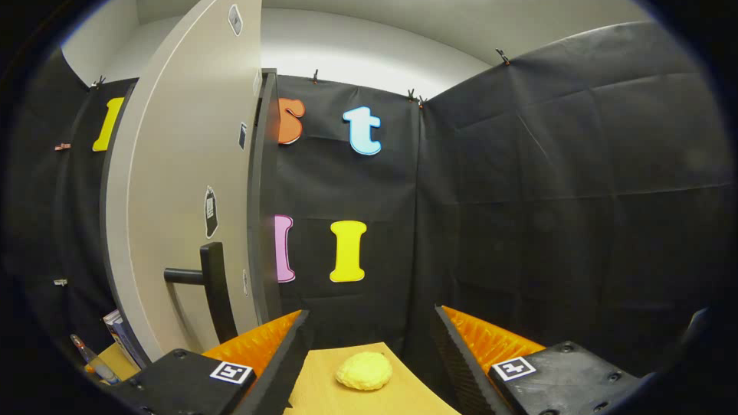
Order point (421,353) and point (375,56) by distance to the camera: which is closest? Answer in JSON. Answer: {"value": "point (421,353)"}
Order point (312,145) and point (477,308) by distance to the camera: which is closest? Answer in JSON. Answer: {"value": "point (477,308)"}
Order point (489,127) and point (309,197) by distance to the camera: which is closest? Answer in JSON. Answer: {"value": "point (489,127)"}
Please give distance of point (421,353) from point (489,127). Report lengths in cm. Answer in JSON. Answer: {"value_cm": 104.7}
